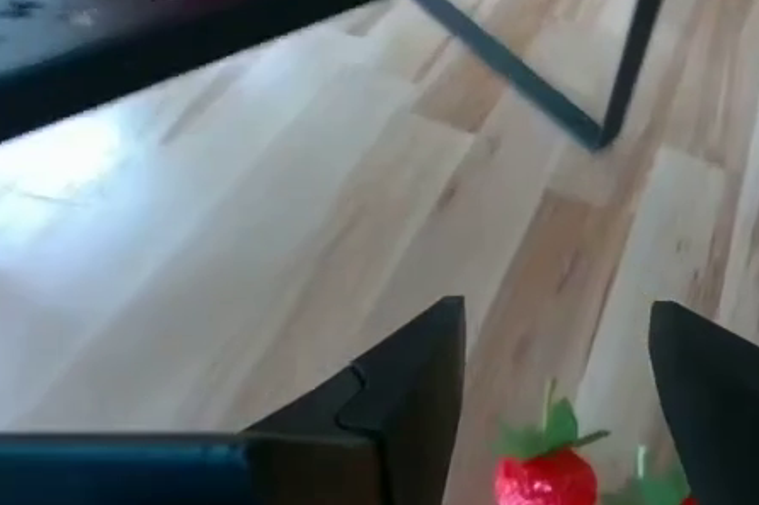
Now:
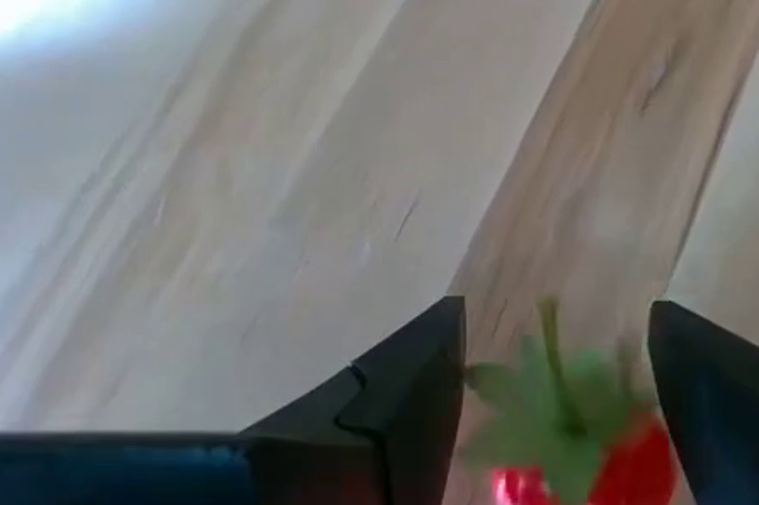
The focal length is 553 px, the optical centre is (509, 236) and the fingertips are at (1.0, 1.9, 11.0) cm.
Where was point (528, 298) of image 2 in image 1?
[497, 395]
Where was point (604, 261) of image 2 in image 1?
[540, 375]
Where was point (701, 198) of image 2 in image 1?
[595, 340]
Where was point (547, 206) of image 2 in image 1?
[506, 343]
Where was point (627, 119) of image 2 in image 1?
[550, 295]
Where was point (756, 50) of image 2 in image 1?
[622, 251]
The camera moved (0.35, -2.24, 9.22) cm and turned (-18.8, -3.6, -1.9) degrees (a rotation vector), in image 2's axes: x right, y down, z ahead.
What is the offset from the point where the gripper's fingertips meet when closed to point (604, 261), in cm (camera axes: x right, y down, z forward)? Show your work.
In image 1: (540, 375)
Lens distortion: small
Corrected for the turn = (540, 375) rotated by (18.8, 3.6, 1.9) degrees = (572, 192)
Shift in y = 192 - 261 = -69 px
Pixels from centre = 192 - 236 = -44 px
Depth = (focal length * move down - pixels from centre * move ahead) / shift = (553 * (-2.24) - (-44) * 9.22) / (-69) = (-1238.72 - (-405.68)) / (-69) = -833.04 / (-69) = 12.1 cm
Right of the camera = (x - centre x) * depth / focal length = (604 - 509) * 12.1 / 553 = 2.1 cm
Down from the camera = (y - centre y) * depth / focal length = (261 - 236) * 12.1 / 553 = 0.5 cm
From the fingertips = (right, down, depth) - fingertips = (2.1, 0.5, 12.1) - (1.0, 1.9, 11.0) = (1.1, -1.4, 1.1) cm
Between the fingers? no
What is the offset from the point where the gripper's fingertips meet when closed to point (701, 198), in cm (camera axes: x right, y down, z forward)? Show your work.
In image 1: (595, 340)
Lens distortion: small
Corrected for the turn = (595, 340) rotated by (18.8, 3.6, 1.9) degrees = (630, 160)
Shift in x = 630 - 701 = -71 px
Pixels from centre = 630 - 509 = 121 px
Depth = (focal length * move right - pixels from centre * move ahead) / shift = (553 * 0.35 - 121 * 9.22) / (-71) = (193.55 - 1115.62) / (-71) = -922.07 / (-71) = 13.0 cm
Right of the camera = (x - centre x) * depth / focal length = (701 - 509) * 13.0 / 553 = 4.5 cm
Down from the camera = (y - centre y) * depth / focal length = (198 - 236) * 13.0 / 553 = -0.9 cm
From the fingertips = (right, down, depth) - fingertips = (4.5, -0.9, 13.0) - (1.0, 1.9, 11.0) = (3.5, -2.8, 2.0) cm
Between the fingers? no
